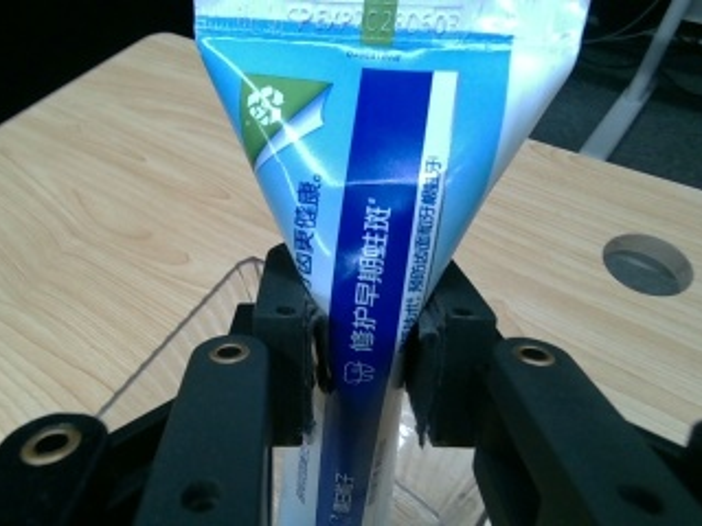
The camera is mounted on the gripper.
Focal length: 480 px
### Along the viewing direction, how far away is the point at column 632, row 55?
Maybe 159.5cm.

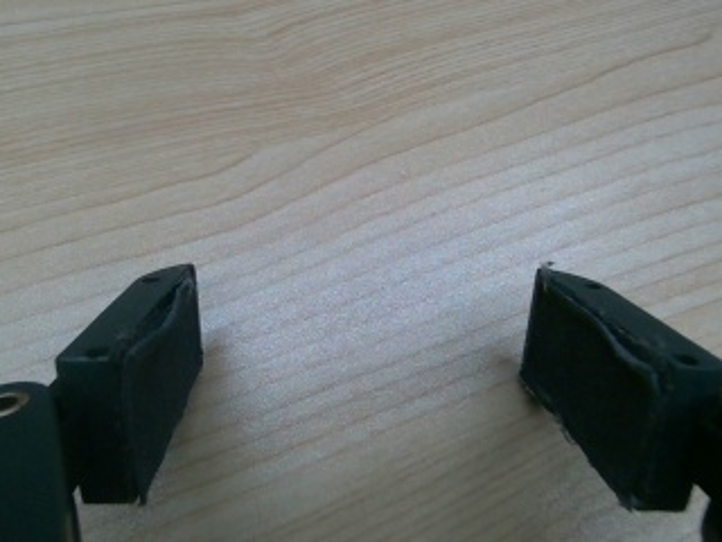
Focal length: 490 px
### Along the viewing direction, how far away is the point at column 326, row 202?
Maybe 13.3cm.

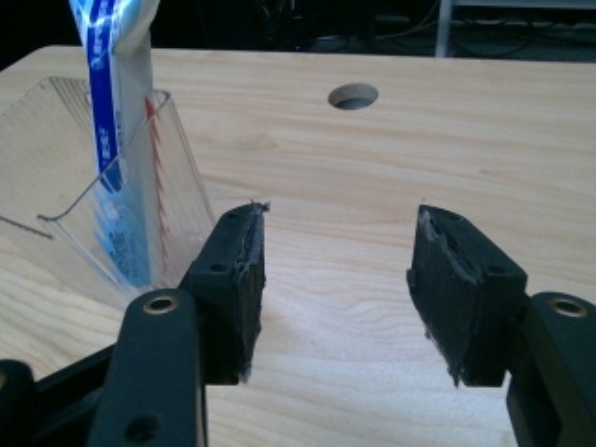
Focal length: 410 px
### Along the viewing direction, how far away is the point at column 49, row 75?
Maybe 56.4cm.

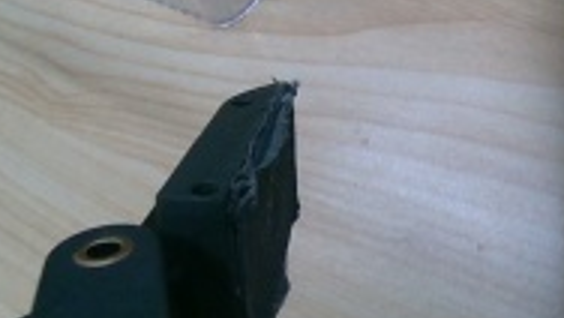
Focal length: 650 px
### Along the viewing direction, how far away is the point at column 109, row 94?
Maybe 22.7cm.

